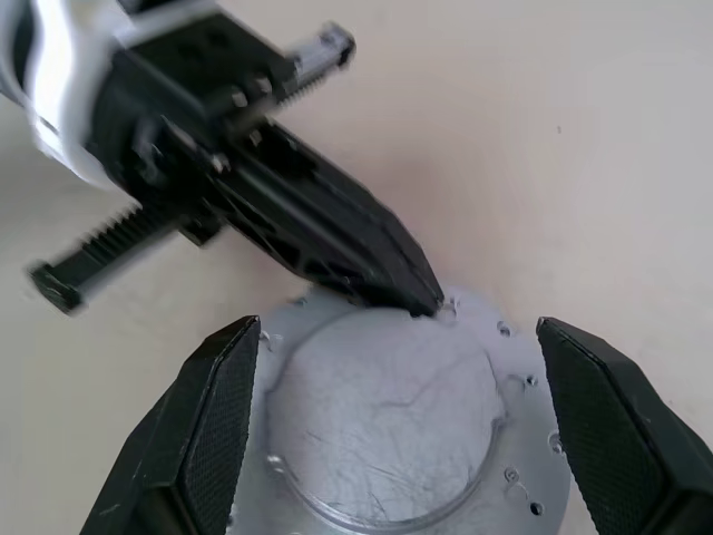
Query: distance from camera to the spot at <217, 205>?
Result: ~0.127 meters
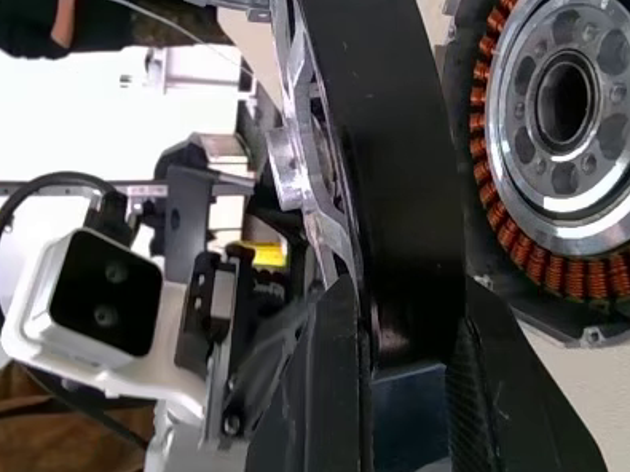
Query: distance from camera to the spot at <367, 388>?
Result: ~0.071 meters
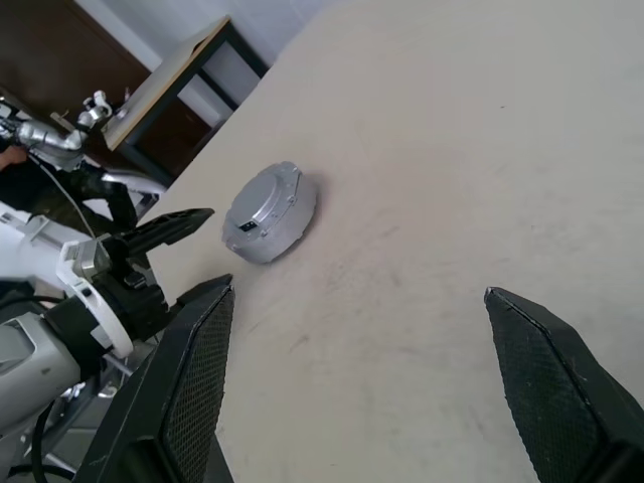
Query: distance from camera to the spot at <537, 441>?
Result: ~0.078 meters
